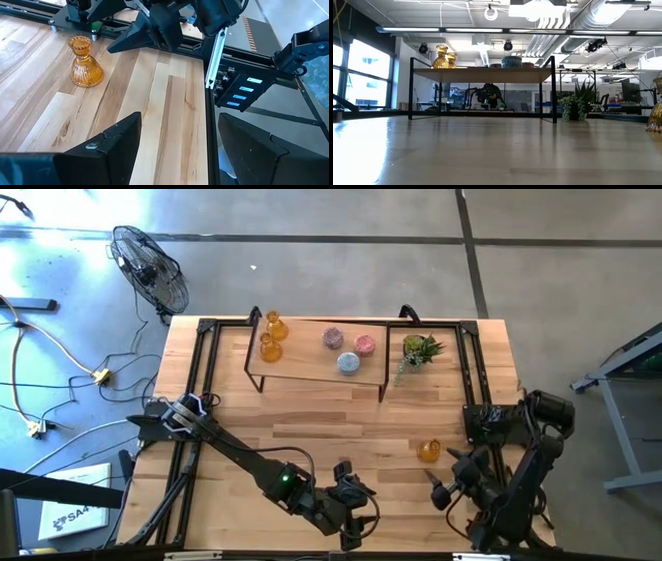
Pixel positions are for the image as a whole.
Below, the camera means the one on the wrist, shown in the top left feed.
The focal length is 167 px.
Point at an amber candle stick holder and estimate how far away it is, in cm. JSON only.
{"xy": [85, 62], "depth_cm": 33.4}
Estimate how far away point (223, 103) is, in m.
0.624
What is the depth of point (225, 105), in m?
0.627
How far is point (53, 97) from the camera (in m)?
0.326
